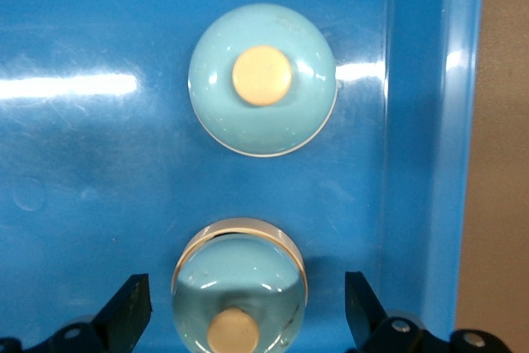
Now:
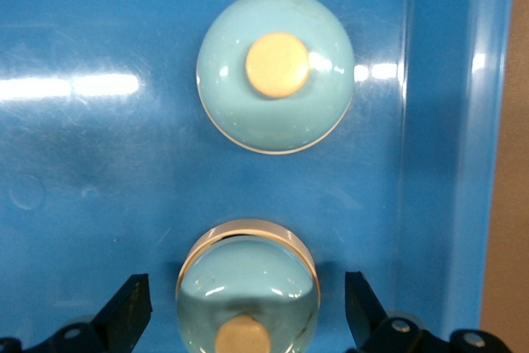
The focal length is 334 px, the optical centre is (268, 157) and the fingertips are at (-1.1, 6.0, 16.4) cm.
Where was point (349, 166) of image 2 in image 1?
[334, 167]
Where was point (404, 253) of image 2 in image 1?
[388, 249]
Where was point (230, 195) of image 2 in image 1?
[223, 195]
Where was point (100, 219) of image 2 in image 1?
[100, 219]
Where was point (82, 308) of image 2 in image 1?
[82, 307]
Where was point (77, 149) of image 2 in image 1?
[77, 154]
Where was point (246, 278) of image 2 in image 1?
[236, 274]
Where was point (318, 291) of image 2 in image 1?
[305, 285]
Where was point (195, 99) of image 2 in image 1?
[188, 105]
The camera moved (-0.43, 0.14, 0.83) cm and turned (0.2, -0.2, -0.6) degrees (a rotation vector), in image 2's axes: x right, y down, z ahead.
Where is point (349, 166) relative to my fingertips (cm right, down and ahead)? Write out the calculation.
Match in image 1: (334, 167)
Lens distortion: small
With the camera's turn undone = (334, 167) rotated by (-0.2, 0.2, 0.6) degrees = (335, 169)
Disparity in x = 335 − 349 = -14 px
Pixels from centre = 335 − 268 = 67 px
Depth = (focal length × move right − pixels from centre × move ahead) / disparity = (334 × (-0.43) − 67 × 0.83) / (-14) = (-143.62 − 55.61) / (-14) = -199.23 / (-14) = 14.2 cm
Right of the camera = (x − centre x) × depth / focal length = (349 − 268) × 14.2 / 334 = 3.4 cm
Down from the camera = (y − centre y) × depth / focal length = (166 − 157) × 14.2 / 334 = 0.4 cm
Offset = (right, down, depth) − fingertips = (3.4, 0.4, 14.2) − (-1.1, 6.0, 16.4) = (4.5, -5.6, -2.2) cm
Between the fingers? no
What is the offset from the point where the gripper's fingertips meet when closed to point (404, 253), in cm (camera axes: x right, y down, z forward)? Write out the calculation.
Match in image 1: (388, 249)
Lens distortion: small
With the camera's turn undone = (388, 249) rotated by (-0.2, 0.2, 0.6) degrees = (388, 252)
Disparity in x = 388 − 404 = -16 px
Pixels from centre = 388 − 268 = 120 px
Depth = (focal length × move right − pixels from centre × move ahead) / disparity = (334 × (-0.43) − 120 × 0.83) / (-16) = (-143.62 − 99.6) / (-16) = -243.22 / (-16) = 15.2 cm
Right of the camera = (x − centre x) × depth / focal length = (404 − 268) × 15.2 / 334 = 6.2 cm
Down from the camera = (y − centre y) × depth / focal length = (253 − 157) × 15.2 / 334 = 4.4 cm
Offset = (right, down, depth) − fingertips = (6.2, 4.4, 15.2) − (-1.1, 6.0, 16.4) = (7.3, -1.6, -1.2) cm
Between the fingers? no
